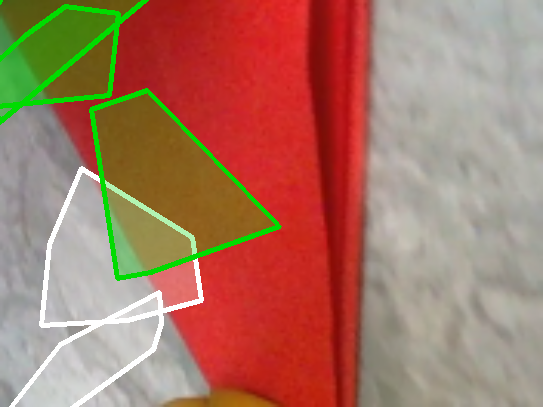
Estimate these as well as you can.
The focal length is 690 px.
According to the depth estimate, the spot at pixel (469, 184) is 64 mm from the camera.
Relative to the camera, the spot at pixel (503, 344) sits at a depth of 66 mm.
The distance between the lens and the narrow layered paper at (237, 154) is 77 mm.
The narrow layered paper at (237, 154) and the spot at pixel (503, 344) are 33 mm apart.
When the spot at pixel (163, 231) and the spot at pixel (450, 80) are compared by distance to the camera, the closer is the spot at pixel (450, 80).
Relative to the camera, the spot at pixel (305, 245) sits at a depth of 75 mm.
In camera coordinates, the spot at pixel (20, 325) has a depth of 136 mm.
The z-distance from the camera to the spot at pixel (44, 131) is 111 mm.
